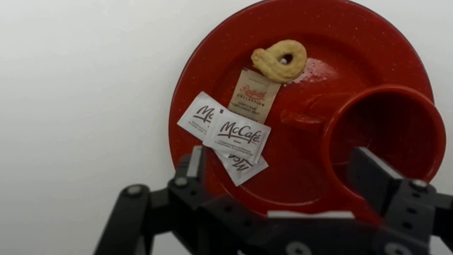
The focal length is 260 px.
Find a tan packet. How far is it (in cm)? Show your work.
Position in the image: (257, 89)
Opposite edges: (244, 116), (262, 75)
Size in the image = √((262 - 244)² + (116 - 75)²) = 45 px
Physical size ≈ 4.8 cm
Depth = focal length · physical size / size in the image = 260 · 4.8 / 45 = 27.7 cm
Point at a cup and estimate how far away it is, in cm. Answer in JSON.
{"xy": [384, 119], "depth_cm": 26.3}
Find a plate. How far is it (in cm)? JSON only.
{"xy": [362, 55], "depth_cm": 26.0}
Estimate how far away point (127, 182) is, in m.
0.297
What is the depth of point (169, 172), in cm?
29.4
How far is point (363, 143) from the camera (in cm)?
28.5
